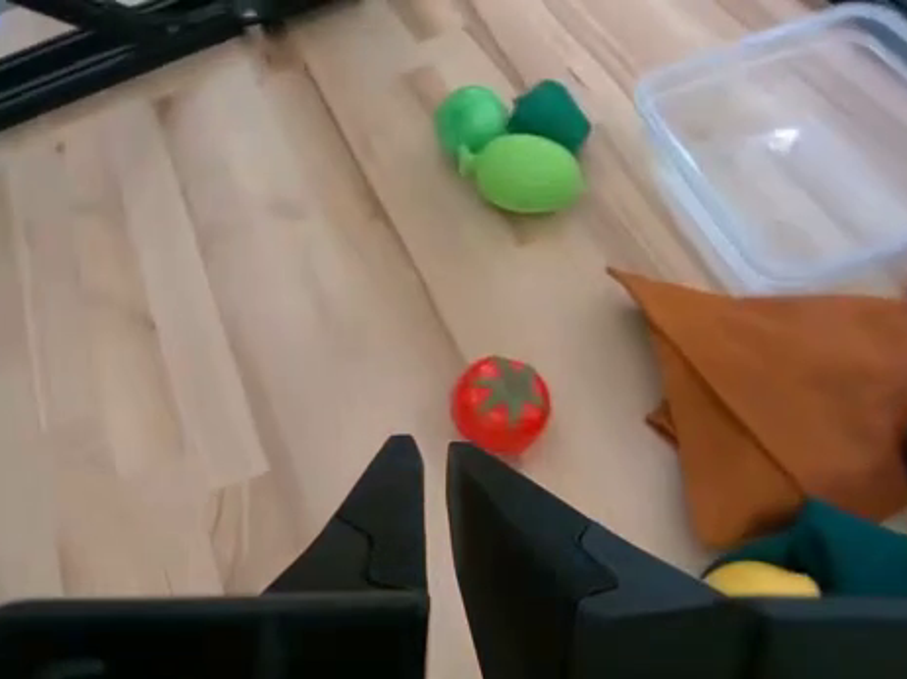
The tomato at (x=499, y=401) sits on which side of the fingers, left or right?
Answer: Right
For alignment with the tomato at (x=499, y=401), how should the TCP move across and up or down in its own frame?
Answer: 6.1 centimetres to the right and 8.3 centimetres down
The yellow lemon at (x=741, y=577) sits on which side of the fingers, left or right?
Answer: Right
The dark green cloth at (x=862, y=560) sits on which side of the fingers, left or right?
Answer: Right
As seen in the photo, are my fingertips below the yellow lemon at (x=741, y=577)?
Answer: No
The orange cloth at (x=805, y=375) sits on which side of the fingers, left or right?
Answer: Right
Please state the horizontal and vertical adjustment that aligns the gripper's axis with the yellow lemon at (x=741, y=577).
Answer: 16.4 centimetres to the right and 14.1 centimetres down
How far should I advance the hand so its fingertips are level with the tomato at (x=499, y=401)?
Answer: Approx. 21.2 centimetres
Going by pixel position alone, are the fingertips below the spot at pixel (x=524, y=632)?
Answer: No
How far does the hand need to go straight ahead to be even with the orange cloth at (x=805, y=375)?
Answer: Approx. 19.7 centimetres
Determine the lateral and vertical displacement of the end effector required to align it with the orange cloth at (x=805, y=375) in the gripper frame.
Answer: 21.0 centimetres to the right and 6.3 centimetres down
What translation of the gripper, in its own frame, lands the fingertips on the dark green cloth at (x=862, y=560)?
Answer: 20.9 centimetres to the right, 12.5 centimetres down and 13.4 centimetres forward
